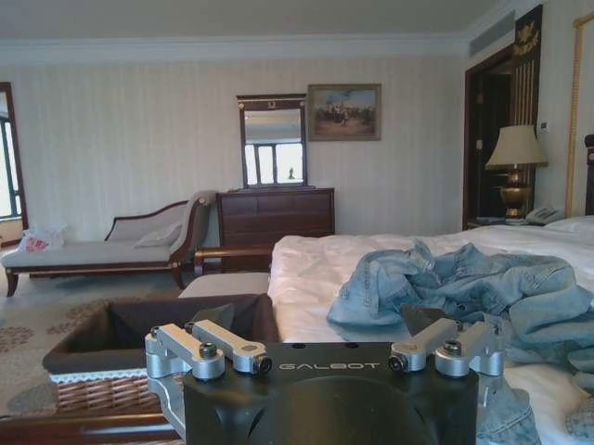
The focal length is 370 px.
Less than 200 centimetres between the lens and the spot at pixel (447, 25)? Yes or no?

no

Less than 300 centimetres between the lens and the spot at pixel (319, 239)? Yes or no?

yes

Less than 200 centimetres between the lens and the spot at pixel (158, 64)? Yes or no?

no

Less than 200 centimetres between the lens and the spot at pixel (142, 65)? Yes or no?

no

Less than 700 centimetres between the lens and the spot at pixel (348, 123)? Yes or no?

yes

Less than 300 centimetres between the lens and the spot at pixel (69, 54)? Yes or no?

no

